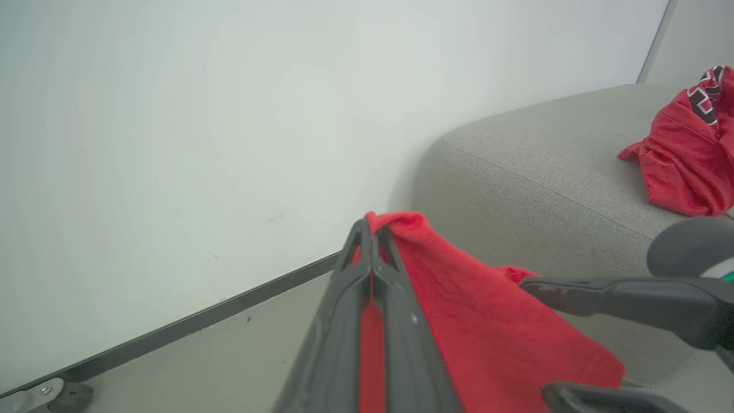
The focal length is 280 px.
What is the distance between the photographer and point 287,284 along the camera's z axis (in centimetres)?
67.5

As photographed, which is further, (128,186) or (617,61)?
(617,61)

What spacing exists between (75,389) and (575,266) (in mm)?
867

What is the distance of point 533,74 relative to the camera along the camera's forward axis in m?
0.762

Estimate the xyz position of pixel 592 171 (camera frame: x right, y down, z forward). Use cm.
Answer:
(35.6, -7.7, 43.2)

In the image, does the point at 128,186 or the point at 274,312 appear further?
the point at 274,312

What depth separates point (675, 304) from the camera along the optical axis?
11.0cm

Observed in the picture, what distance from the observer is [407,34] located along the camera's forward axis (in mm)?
521

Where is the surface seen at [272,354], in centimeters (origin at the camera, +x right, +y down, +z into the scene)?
(-19.4, 27.6, 56.0)

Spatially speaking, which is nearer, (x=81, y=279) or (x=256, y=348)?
(x=81, y=279)

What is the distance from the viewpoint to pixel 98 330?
48.7 centimetres

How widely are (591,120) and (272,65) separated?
2.103ft

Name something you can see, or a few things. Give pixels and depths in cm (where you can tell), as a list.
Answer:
- seat [545,166]: 46.4 cm
- numbered garment [688,160]

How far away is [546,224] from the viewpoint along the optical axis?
43.5 centimetres

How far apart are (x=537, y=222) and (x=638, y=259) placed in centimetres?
13.3

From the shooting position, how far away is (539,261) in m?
0.456

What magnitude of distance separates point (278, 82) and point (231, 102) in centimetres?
8.0

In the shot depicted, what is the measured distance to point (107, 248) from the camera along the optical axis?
1.416ft
